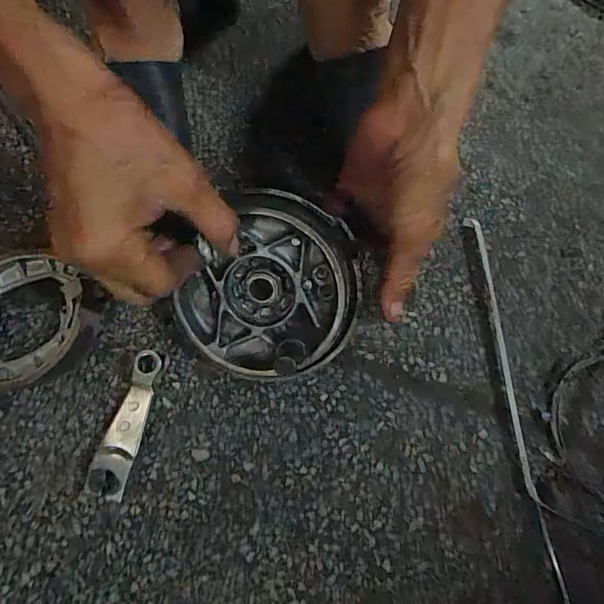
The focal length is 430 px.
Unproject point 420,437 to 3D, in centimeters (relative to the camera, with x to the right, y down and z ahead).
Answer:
(8.5, 9.5, 31.2)

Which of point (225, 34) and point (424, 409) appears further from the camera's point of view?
point (225, 34)

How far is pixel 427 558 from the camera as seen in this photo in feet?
0.97

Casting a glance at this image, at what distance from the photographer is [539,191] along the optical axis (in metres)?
0.36

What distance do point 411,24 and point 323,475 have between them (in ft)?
0.93

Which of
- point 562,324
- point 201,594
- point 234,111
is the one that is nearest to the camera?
point 201,594

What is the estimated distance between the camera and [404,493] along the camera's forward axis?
0.30 m

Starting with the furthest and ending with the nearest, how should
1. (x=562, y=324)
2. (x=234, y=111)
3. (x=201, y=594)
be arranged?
(x=234, y=111) > (x=562, y=324) > (x=201, y=594)

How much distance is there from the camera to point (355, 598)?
28.9cm

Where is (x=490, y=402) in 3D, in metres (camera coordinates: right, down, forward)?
(0.140, 0.073, 0.321)

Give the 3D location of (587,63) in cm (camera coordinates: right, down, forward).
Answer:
(29.1, -24.3, 40.9)

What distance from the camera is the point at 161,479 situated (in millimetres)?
304

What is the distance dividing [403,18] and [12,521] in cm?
39.0

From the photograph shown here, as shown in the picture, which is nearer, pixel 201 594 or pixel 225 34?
pixel 201 594

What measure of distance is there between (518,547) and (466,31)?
1.057 feet

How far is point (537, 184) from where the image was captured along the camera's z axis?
1.198 ft

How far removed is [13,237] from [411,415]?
1.119 ft

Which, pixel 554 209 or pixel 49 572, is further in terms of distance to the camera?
pixel 554 209

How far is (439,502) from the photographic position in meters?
0.30

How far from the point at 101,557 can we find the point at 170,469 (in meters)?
0.06

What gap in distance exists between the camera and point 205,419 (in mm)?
314

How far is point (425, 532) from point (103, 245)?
27.0 cm

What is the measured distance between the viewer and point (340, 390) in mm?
319
